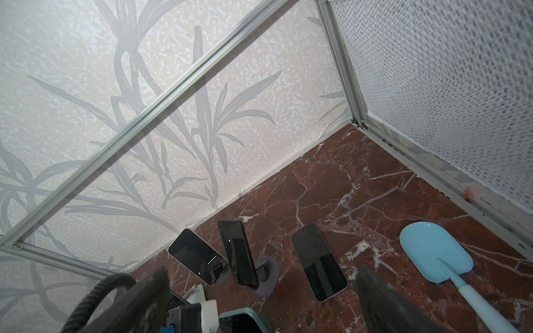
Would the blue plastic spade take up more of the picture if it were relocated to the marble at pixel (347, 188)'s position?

no

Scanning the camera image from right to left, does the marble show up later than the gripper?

no

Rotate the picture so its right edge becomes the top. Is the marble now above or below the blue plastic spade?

below

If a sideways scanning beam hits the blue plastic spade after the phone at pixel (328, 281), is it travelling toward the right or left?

right

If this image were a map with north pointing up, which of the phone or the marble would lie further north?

the marble

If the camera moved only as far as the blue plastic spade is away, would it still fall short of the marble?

yes

